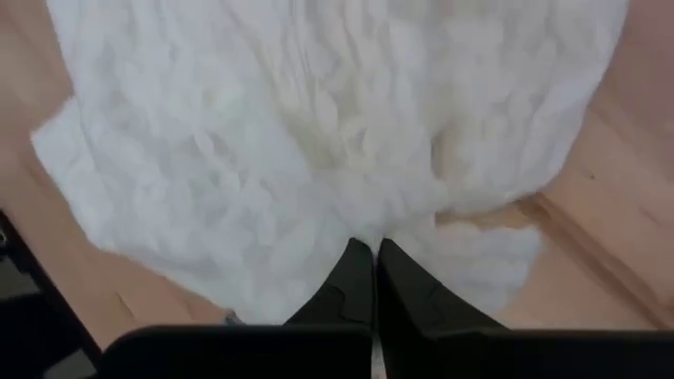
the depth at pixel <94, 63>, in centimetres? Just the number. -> 21.7
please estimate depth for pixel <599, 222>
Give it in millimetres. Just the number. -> 169
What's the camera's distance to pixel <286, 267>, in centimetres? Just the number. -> 18.8
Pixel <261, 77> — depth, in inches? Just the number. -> 7.7
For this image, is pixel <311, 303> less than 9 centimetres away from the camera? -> Yes.
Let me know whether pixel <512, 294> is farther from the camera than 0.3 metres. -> No.
